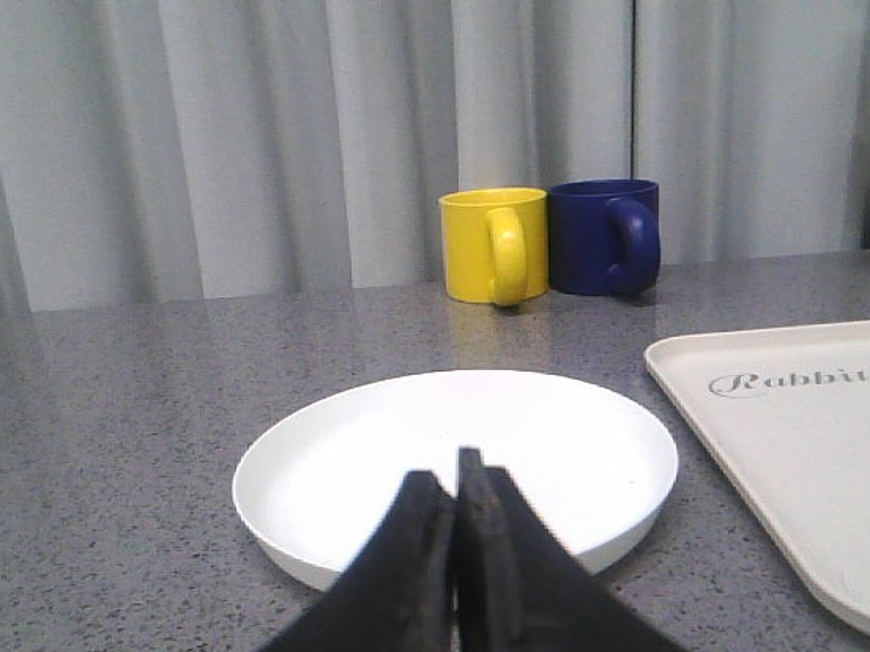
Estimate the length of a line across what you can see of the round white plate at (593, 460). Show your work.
True size ≈ 17.9 cm
Opposite edges: (233, 489), (676, 461)
Size in the image = √((676 - 233)² + (489 - 461)²) = 444 px
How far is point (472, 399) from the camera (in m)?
0.414
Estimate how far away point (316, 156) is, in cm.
69.6
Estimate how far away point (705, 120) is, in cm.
66.3
